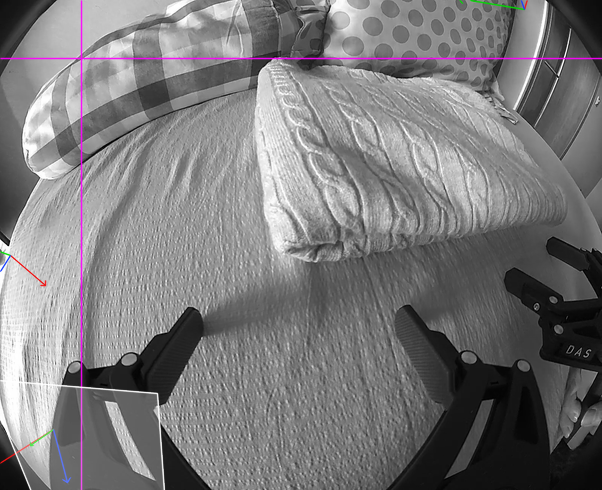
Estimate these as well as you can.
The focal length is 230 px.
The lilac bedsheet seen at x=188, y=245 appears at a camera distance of 13.3 cm.
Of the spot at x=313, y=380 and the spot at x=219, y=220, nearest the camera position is the spot at x=313, y=380.
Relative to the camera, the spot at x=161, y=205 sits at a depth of 14.9 cm.
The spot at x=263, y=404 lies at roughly 9.1 cm from the camera.
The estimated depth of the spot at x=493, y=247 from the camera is 13.3 cm.
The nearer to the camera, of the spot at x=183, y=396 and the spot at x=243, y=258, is the spot at x=183, y=396.
